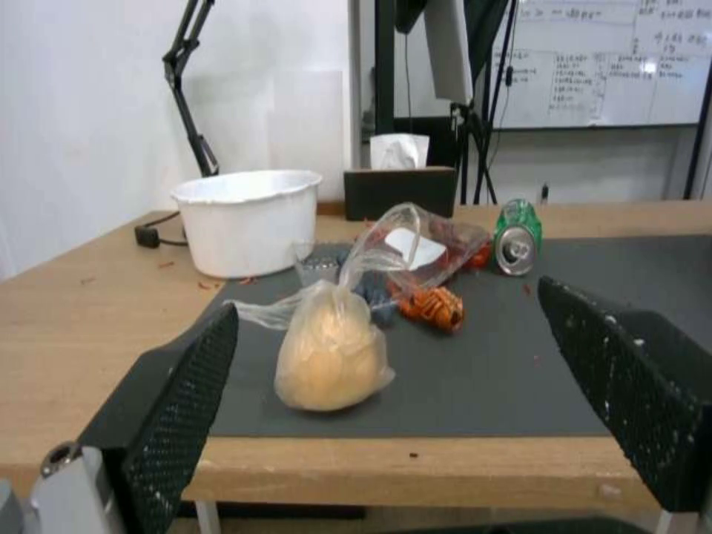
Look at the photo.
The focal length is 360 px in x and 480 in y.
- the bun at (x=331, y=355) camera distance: 26.5 centimeters
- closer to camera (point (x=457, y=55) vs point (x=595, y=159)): point (x=457, y=55)
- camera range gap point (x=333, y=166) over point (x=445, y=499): 57.0 centimeters
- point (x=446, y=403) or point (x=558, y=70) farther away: point (x=558, y=70)
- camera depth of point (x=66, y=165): 87.1 centimeters
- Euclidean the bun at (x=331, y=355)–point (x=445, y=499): 10.6 centimeters
